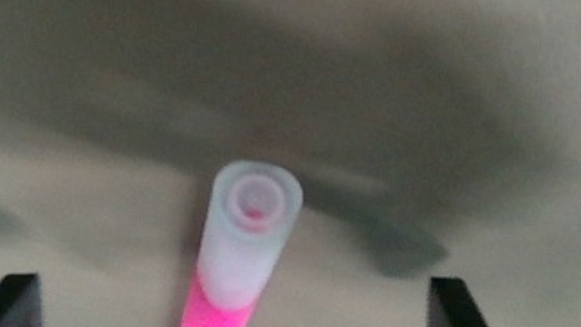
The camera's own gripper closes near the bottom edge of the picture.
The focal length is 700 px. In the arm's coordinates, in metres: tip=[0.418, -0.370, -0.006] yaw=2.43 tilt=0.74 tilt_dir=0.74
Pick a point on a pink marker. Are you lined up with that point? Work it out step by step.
Pink marker: at (255, 206)
Going straight down, the gripper lands at: (233, 324)
Error right in the picture ≈ 0.008 m
Error up in the picture ≈ 0.055 m
Picture right, in the arm's axes = (cos(yaw), sin(yaw)) = (cos(2.43), sin(2.43)) = (-0.757, 0.653)
Picture up, in the arm's axes = (-sin(yaw), cos(yaw)) = (-0.653, -0.757)
Move = error right × picture right + error up × picture up = 0.008 × (-0.757, 0.653) + 0.055 × (-0.653, -0.757) = (-0.042, -0.036) m
Goal = tip + move = (0.418, -0.370) + (-0.042, -0.036) = (0.376, -0.406) m
Length of the move = √((-0.042)² + (-0.036)²) = 0.055 m
Lined up (within 0.02 m)? 0.055 ≥ 0.02, so no
